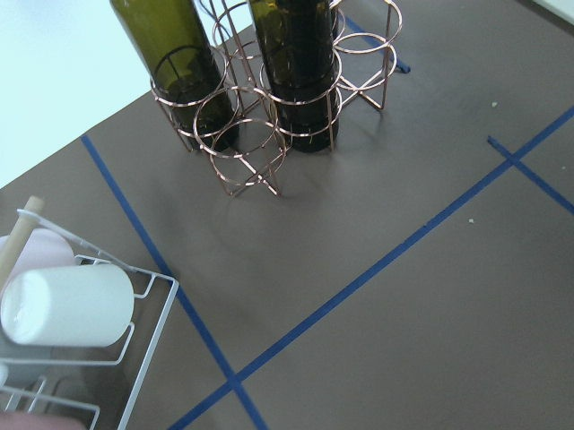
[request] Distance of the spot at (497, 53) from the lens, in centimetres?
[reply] 55.0 centimetres.
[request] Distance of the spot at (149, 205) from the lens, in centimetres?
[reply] 52.3 centimetres.
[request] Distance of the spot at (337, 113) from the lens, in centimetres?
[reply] 49.5 centimetres.
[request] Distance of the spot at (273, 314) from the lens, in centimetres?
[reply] 45.4 centimetres.
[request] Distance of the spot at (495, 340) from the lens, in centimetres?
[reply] 41.9 centimetres.
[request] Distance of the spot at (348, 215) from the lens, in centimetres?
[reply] 48.7 centimetres.
